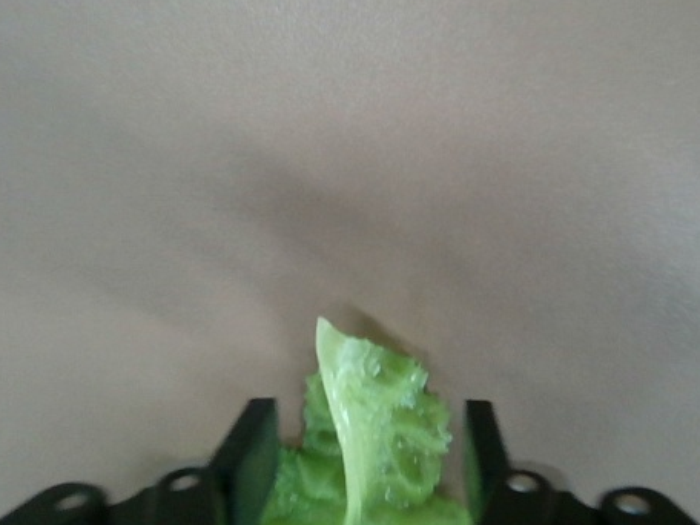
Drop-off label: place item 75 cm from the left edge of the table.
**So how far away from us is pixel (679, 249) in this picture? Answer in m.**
Its depth is about 0.194 m.

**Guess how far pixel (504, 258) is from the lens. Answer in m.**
It's roughly 0.200 m from the lens.

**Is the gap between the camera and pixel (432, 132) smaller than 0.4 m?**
yes

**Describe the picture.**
A piece of green lettuce lies between two black gripper jaws over a plain beige surface.

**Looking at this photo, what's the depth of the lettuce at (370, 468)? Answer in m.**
The camera is 0.206 m from the lettuce at (370, 468).

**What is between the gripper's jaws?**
A piece of green lettuce is between the gripper's jaws.

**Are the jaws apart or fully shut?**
Apart

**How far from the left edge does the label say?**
The label says 75 cm.

